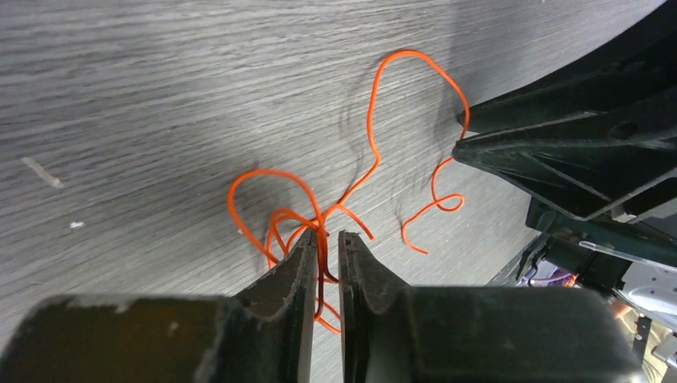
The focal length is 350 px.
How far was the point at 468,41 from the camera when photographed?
0.609 ft

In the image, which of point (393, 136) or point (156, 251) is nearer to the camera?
point (156, 251)

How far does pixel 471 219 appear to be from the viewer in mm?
319

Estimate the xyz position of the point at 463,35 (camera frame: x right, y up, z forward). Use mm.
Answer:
(66, 82, 180)

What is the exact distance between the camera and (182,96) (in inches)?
4.02

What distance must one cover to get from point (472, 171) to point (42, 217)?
0.256 m

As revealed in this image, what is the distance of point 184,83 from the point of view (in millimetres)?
101

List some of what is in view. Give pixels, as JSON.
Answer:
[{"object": "cables", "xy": [408, 53]}]

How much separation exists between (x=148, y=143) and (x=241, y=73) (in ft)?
0.118

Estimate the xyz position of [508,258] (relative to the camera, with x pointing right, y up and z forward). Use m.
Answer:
(0.246, -0.096, 0.498)

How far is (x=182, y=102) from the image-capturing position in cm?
10.3

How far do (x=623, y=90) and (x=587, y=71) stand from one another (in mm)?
18

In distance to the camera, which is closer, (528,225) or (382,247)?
(382,247)

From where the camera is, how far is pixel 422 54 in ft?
0.540

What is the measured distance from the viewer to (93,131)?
91 millimetres

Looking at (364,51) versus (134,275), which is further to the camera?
(364,51)

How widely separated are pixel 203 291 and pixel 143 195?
0.175 ft

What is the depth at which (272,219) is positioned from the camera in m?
0.150
